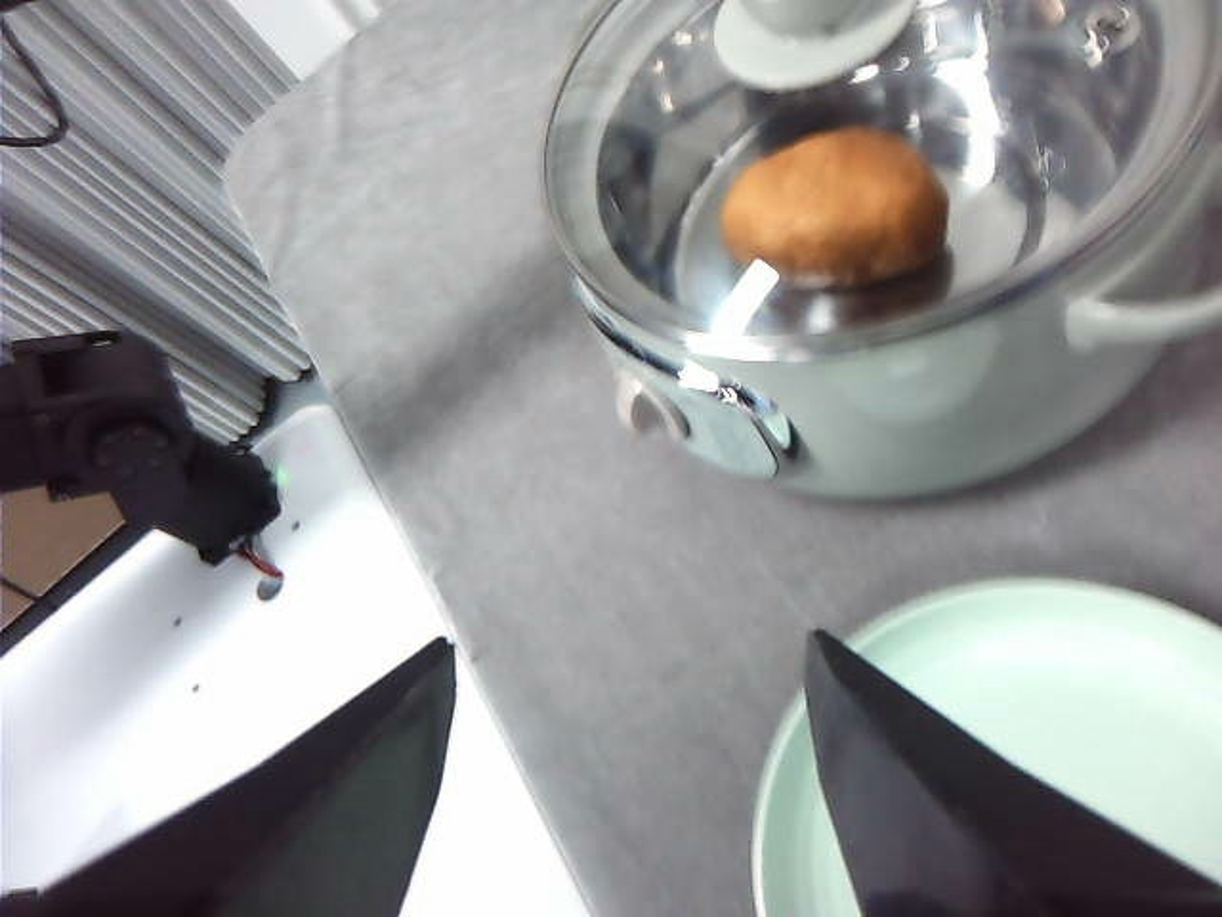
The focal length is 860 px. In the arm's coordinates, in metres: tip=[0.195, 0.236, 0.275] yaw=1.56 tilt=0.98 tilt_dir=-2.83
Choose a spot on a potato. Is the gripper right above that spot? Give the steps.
Potato: at (837, 203)
Where the gripper would land: (914, 857)
Offset right in the image: about 0.024 m (measured in the arm's xy plane; from this camera angle, the point appears left of the landing spot)
Offset up in the image: about 0.222 m
Image right, in the arm's axes = (cos(yaw), sin(yaw)) = (cos(1.56), sin(1.56)) = (0.011, 1.000)
Image up, in the arm's axes = (-sin(yaw), cos(yaw)) = (-1.000, 0.011)
Move = offset right * image right + offset up * image up = 0.024 * (0.011, 1.000) + 0.222 * (-1.000, 0.011) = (-0.222, 0.026) m
Goal = tip + move = (0.195, 0.236) + (-0.222, 0.026) = (-0.027, 0.262) m
Length of the move = sqrt((-0.222)^2 + 0.026^2) = 0.224 m
Lined up (within 0.02 m)? 0.224 >= 0.02, so no
